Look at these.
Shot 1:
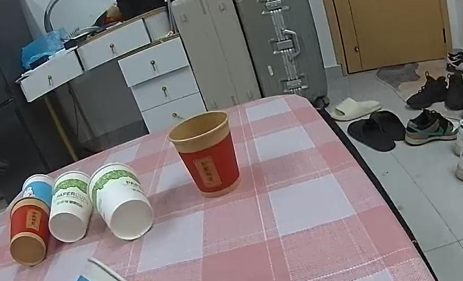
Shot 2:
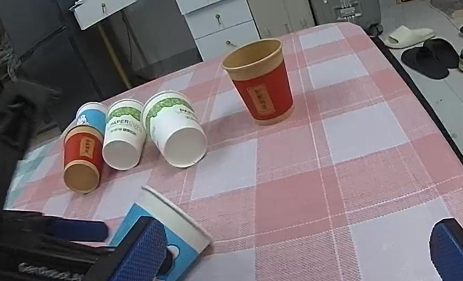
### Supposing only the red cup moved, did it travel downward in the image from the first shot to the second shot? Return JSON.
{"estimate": "no"}

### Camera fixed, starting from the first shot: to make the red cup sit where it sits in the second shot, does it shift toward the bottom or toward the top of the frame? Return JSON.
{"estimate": "toward the top"}

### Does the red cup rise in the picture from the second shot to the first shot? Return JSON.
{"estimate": "no"}

